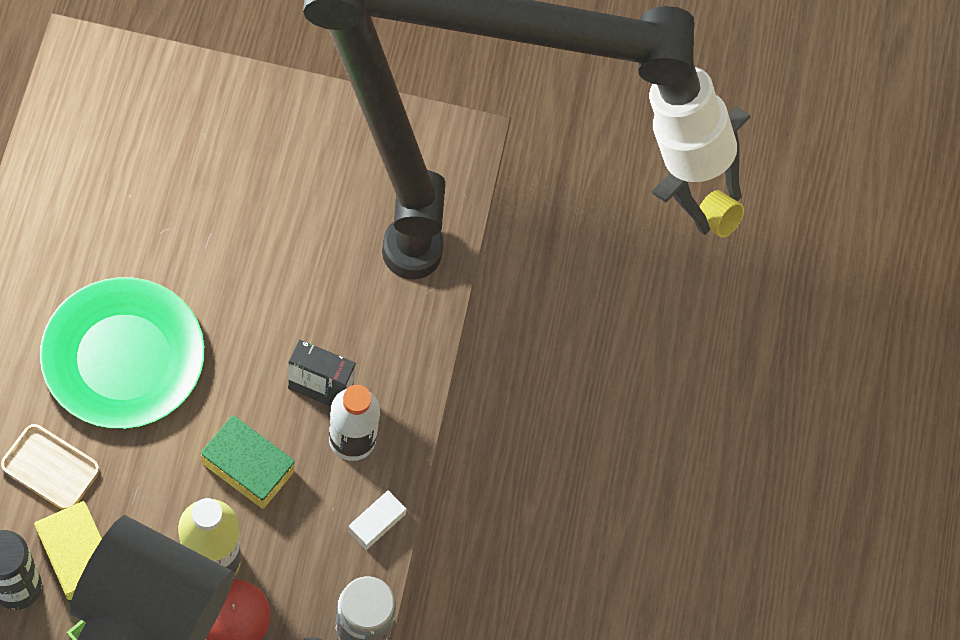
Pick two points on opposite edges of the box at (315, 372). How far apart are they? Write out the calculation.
True span ~ 7.1 cm
Endpoints: (289, 362), (348, 386)
Apparent span = sqrt((348 - 289)**2 + (386 - 362)**2) = 64 px
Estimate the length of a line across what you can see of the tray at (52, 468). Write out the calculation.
True span ~ 9.8 cm
Endpoints: (14, 444), (86, 490)
Apparent span = sqrt((86 - 14)**2 + (490 - 444)**2) = 85 px
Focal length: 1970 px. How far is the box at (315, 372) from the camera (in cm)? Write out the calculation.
Depth = focal length * true span / apparent span = 1970 * 7.1 / 64 = 218.5 cm
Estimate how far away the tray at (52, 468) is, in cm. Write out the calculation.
Depth = focal length * true span / apparent span = 1970 * 9.8 / 85 = 227.1 cm
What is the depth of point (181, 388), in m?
2.230
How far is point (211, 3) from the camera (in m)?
3.334
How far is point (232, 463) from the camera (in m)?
2.180
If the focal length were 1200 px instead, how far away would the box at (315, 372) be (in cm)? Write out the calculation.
Depth = focal length * true span / apparent span = 1200 * 7.1 / 64 = 133.1 cm
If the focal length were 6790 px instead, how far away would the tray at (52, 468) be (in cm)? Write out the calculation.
Depth = focal length * true span / apparent span = 6790 * 9.8 / 85 = 782.8 cm
